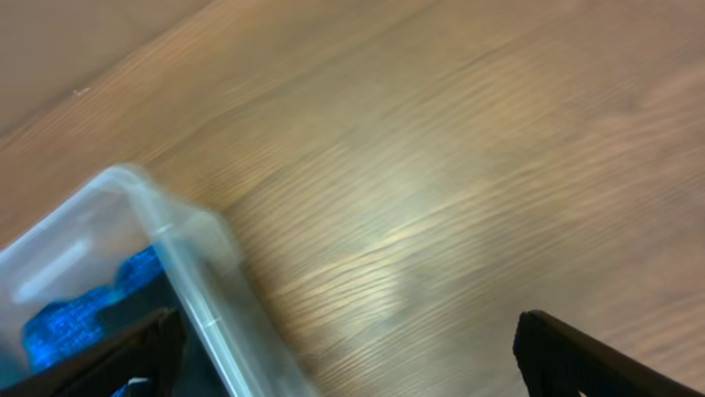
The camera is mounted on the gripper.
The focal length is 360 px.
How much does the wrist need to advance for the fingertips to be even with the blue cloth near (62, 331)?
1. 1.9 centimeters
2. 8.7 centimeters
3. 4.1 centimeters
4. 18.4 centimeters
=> 4.
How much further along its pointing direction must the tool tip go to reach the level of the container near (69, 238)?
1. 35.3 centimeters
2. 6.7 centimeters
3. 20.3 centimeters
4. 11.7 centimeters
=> 3.
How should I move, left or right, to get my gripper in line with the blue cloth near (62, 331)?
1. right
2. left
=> 2.
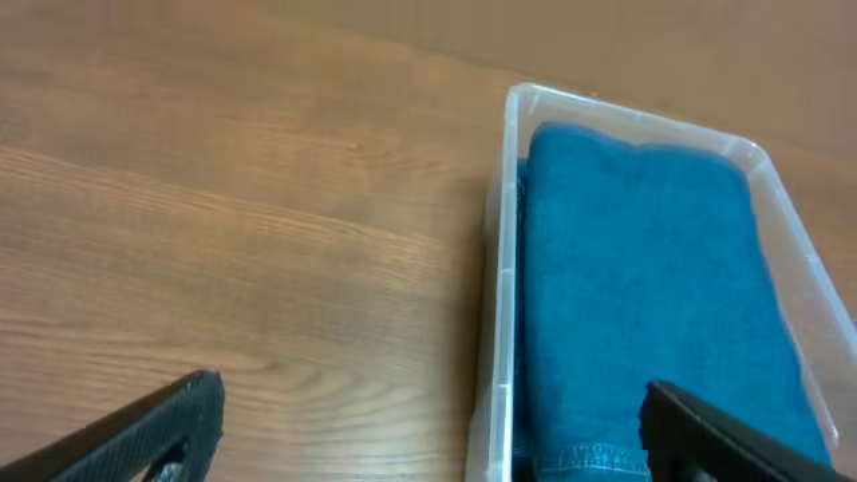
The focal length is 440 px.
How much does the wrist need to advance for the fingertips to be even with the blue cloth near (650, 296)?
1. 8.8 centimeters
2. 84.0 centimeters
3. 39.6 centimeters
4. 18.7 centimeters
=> 4.
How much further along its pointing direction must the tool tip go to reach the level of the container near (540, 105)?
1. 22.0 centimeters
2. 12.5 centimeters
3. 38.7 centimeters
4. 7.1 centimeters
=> 3.
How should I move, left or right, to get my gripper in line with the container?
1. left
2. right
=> 2.
